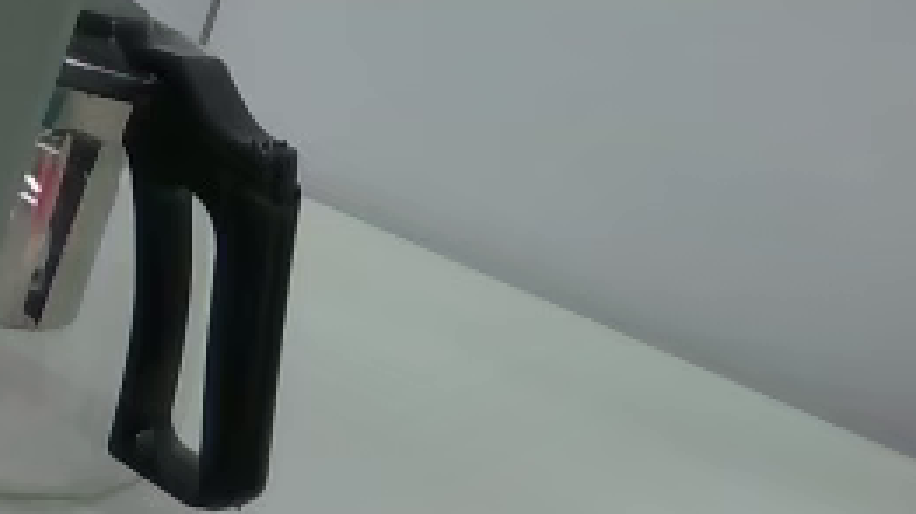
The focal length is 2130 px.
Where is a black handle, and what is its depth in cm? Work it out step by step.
Location: (201, 148)
Edge pixels: (202, 508), (206, 54)
Size in pixels = √((206 - 202)² + (508 - 54)²) = 454 px
Actual size ≈ 10.9 cm
Distance from the camera = focal length × actual size / size in pixels = 2130 × 10.9 / 454 = 51.1 cm
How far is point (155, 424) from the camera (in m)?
0.520
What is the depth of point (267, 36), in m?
0.927
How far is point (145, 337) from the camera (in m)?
0.517
